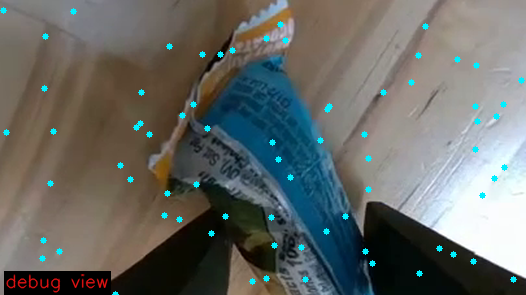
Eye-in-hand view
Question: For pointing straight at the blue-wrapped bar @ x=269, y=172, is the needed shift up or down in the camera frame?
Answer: Nudge it up.

